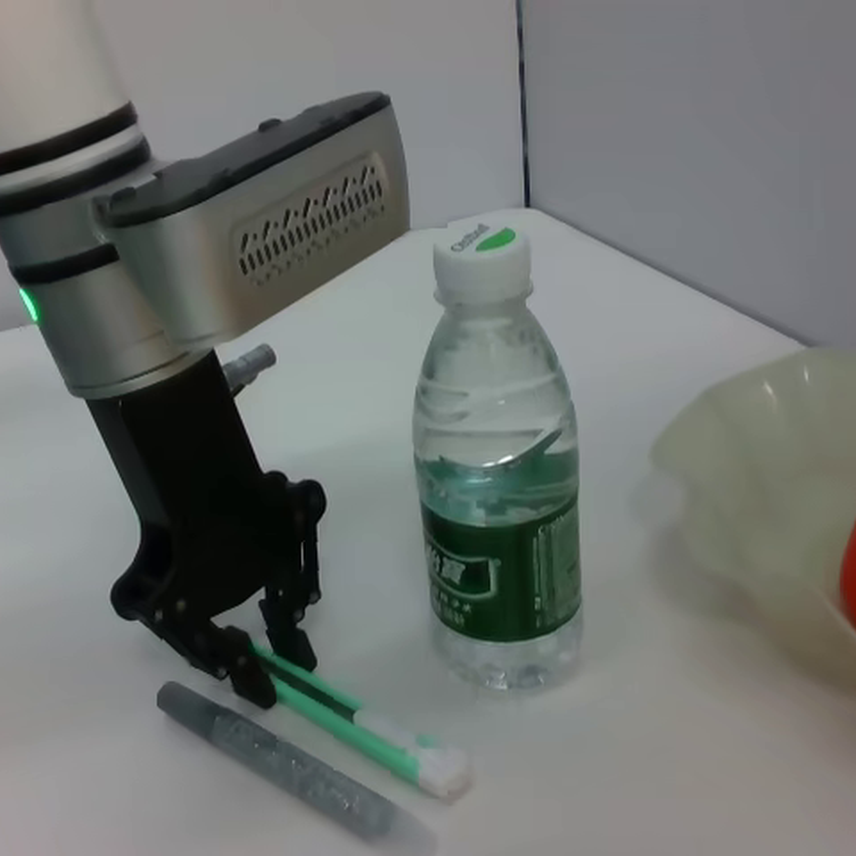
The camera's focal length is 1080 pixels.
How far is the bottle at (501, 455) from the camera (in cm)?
38.2
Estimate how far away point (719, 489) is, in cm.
46.6
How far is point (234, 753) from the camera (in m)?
0.403
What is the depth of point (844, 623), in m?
0.364
